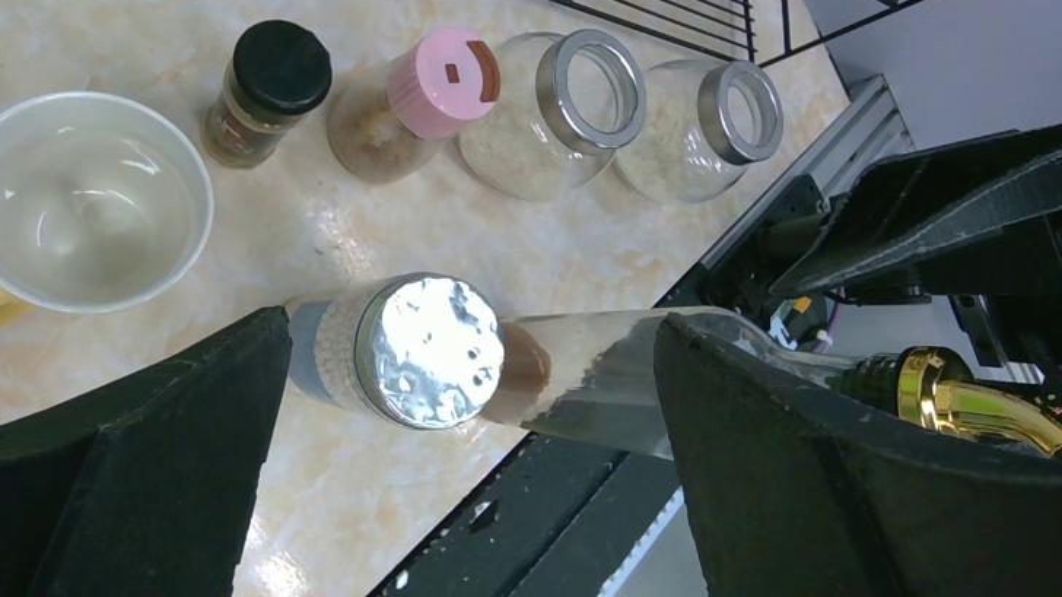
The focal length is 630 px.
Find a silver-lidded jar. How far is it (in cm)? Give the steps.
Location: (397, 345)
Endpoints: (393, 277), (399, 426)
Size in the image = √((399 − 393)² + (426 − 277)²) = 149 px
Physical size ≈ 5.3 cm
Distance = focal length × physical size / size in the image = 630 × 5.3 / 149 = 22.4 cm
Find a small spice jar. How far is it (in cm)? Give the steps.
Location: (276, 78)
Endpoints: (223, 79), (307, 113)
Size in the image = √((307 − 223)² + (113 − 79)²) = 91 px
Physical size ≈ 3.8 cm
Distance = focal length × physical size / size in the image = 630 × 3.8 / 91 = 26.3 cm
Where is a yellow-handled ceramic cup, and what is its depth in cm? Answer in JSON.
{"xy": [83, 196], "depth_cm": 30.8}
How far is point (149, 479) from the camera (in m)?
0.09
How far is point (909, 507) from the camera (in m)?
0.06
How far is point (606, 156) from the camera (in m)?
0.36
